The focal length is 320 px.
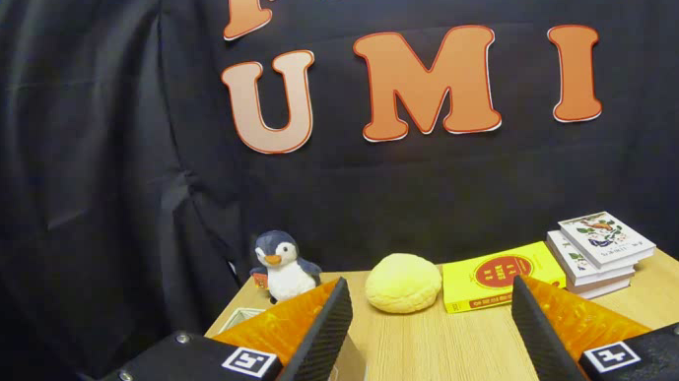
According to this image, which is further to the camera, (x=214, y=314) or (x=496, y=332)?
(x=214, y=314)

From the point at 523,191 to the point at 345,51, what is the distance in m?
0.677

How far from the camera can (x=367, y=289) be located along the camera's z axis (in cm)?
69.4

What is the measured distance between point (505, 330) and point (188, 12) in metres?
1.458

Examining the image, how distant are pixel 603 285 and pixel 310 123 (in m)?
0.891

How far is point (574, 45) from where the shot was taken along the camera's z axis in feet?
2.066

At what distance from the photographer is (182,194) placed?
3.425 ft

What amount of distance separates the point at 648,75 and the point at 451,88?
0.658 metres

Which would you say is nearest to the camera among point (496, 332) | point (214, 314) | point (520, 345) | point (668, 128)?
point (520, 345)

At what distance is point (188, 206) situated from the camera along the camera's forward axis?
105.7 centimetres

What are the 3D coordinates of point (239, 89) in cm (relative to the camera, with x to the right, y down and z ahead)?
(-33.0, -34.4, 94.5)

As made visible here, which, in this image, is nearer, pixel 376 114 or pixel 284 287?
pixel 284 287

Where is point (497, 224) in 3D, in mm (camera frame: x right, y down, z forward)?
(444, 125, 849)

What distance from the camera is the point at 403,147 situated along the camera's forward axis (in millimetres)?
850

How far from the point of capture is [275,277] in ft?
2.481

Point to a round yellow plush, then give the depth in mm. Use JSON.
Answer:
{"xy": [403, 283], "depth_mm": 653}

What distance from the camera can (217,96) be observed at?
1.002 meters

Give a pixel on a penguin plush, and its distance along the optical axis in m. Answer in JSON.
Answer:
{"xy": [282, 265], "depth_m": 0.750}

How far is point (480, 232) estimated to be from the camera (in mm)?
869
